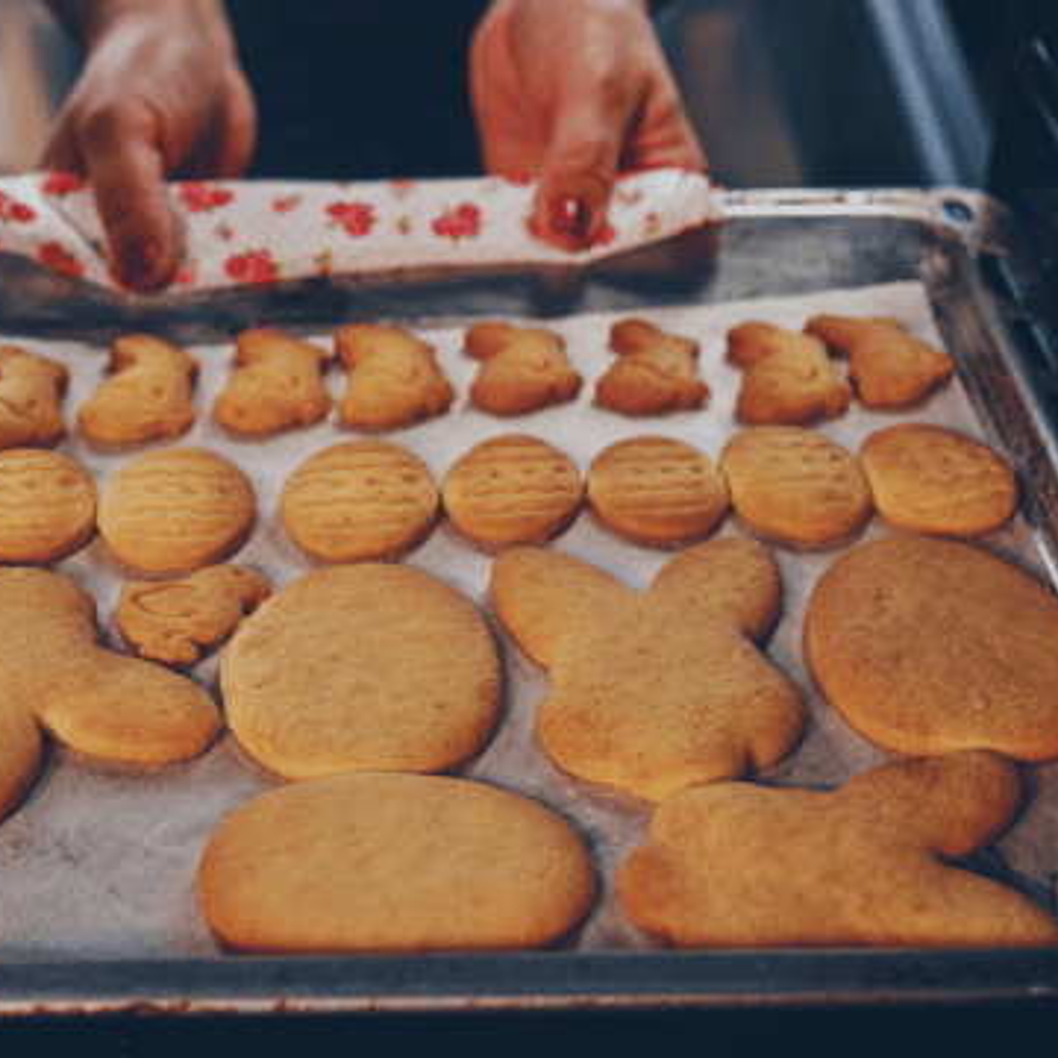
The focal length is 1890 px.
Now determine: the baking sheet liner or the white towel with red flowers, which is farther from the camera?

the white towel with red flowers

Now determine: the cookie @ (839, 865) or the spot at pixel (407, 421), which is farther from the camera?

the spot at pixel (407, 421)

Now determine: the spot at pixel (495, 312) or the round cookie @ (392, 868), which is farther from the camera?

the spot at pixel (495, 312)

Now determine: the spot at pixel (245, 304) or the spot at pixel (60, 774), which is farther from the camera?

the spot at pixel (245, 304)

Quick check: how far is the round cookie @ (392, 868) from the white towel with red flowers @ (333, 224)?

270 mm

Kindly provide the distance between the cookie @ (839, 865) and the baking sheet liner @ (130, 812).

169 mm

